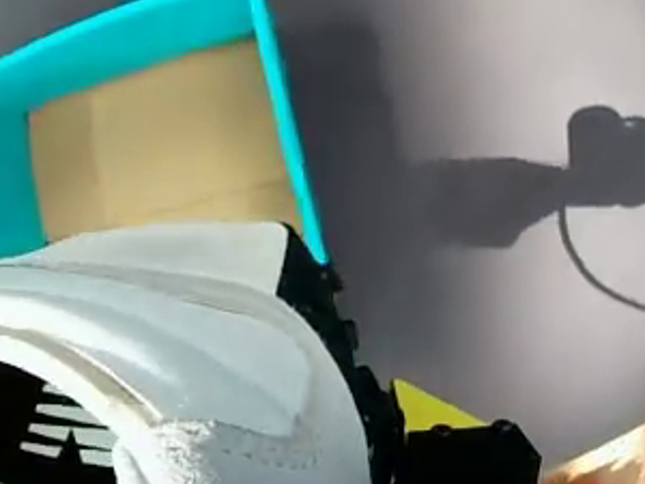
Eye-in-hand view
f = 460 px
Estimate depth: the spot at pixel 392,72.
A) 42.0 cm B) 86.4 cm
A
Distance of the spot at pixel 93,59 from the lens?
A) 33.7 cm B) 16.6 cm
A
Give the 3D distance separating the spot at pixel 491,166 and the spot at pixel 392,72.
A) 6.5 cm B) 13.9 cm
B
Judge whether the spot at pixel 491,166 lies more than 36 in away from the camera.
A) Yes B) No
B
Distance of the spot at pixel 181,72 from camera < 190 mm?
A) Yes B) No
B
